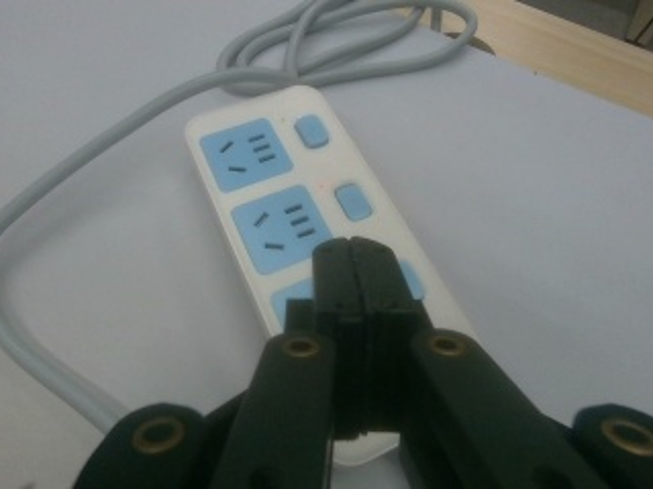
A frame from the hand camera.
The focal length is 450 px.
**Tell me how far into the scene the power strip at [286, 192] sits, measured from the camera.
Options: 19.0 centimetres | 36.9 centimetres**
19.0 centimetres

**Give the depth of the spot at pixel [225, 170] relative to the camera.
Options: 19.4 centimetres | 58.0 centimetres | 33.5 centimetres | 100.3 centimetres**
19.4 centimetres

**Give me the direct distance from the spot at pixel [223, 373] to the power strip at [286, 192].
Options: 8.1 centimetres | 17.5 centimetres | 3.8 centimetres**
8.1 centimetres

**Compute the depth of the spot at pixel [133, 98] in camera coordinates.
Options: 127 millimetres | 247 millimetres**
247 millimetres

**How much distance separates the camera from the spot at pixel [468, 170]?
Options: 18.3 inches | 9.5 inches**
9.5 inches

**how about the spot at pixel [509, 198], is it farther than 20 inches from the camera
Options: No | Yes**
No

